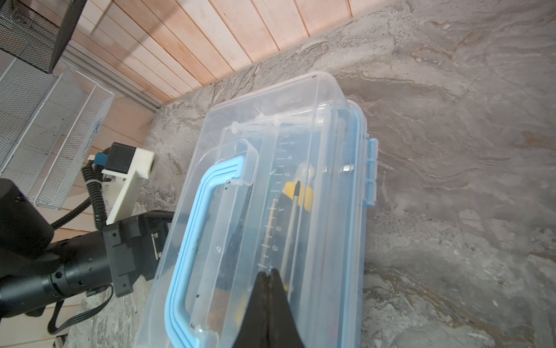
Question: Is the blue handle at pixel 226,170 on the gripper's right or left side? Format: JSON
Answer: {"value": "left"}

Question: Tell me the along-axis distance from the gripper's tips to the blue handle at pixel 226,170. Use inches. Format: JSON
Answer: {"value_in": 3.1}

